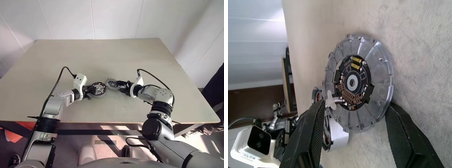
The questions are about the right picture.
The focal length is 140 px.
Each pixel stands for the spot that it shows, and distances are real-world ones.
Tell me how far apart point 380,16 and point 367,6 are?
0.019m

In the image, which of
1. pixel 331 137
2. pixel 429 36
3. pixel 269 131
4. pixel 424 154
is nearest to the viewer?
pixel 424 154

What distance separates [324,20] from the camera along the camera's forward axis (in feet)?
0.728

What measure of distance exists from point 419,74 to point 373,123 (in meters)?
0.047

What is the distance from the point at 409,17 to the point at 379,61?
0.112ft

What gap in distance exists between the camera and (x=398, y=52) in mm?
98

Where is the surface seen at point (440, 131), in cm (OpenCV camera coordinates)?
(5.9, 2.8, 8.0)

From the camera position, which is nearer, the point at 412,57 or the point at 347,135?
the point at 412,57

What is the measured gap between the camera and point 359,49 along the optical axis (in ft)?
0.390

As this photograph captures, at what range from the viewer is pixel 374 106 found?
0.343ft

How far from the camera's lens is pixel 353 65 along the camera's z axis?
0.425 feet

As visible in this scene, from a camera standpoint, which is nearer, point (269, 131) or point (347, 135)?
point (347, 135)

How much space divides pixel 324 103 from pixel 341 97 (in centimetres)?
4.8

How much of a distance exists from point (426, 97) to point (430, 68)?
18 mm

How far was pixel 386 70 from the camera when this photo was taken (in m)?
0.097

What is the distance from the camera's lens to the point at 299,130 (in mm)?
71

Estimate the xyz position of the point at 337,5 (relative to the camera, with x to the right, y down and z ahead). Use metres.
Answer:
(-0.001, -0.098, 0.172)

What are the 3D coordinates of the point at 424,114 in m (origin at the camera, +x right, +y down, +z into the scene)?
(0.054, 0.020, 0.086)

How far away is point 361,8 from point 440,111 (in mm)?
106

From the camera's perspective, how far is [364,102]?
11.6 centimetres

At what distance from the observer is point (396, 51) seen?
0.100m

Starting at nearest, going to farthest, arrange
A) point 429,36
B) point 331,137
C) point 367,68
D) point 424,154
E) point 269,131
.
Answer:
point 424,154, point 429,36, point 367,68, point 331,137, point 269,131
